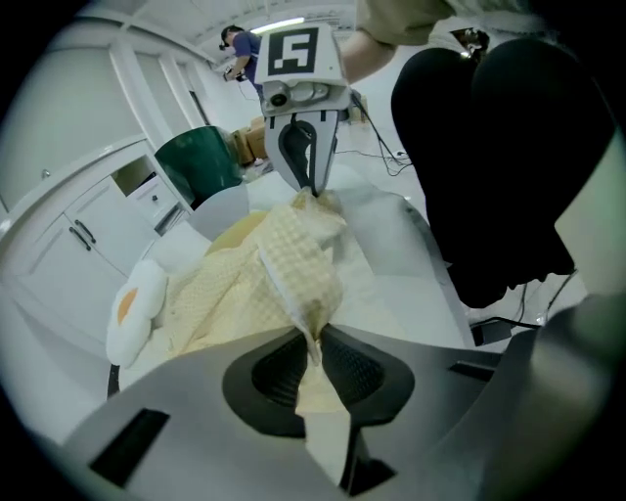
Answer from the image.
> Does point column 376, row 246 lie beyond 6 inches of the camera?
yes
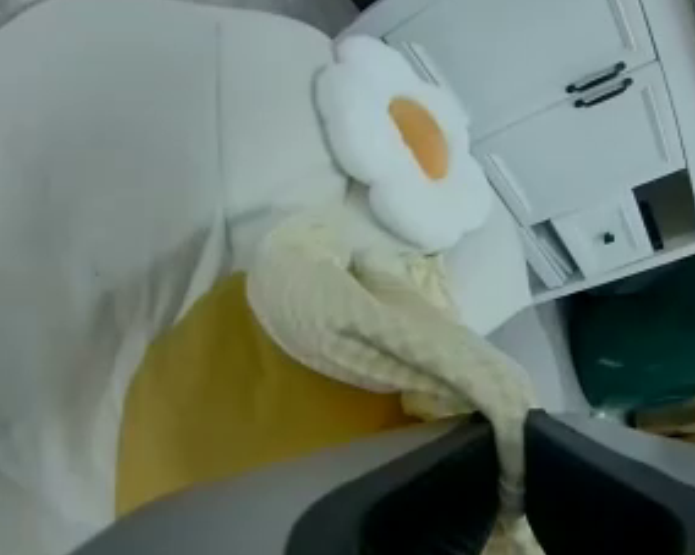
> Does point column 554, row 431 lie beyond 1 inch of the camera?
yes
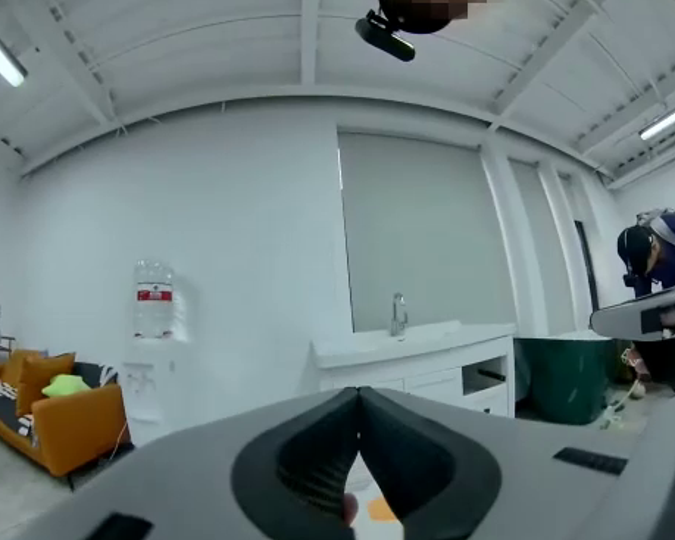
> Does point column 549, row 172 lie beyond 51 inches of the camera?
yes
